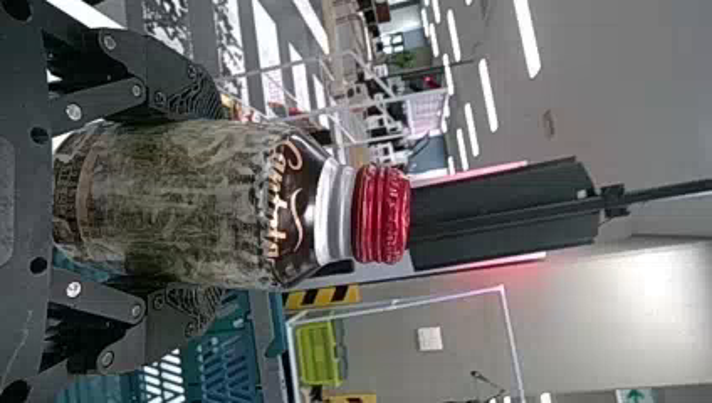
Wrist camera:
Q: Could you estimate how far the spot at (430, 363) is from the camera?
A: 207.8 centimeters
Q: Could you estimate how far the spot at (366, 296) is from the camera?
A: 218.8 centimeters
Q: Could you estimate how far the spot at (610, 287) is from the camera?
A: 191.8 centimeters
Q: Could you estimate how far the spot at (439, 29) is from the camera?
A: 722.7 centimeters
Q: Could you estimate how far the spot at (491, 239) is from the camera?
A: 139.2 centimeters
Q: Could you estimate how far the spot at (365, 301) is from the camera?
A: 218.4 centimeters
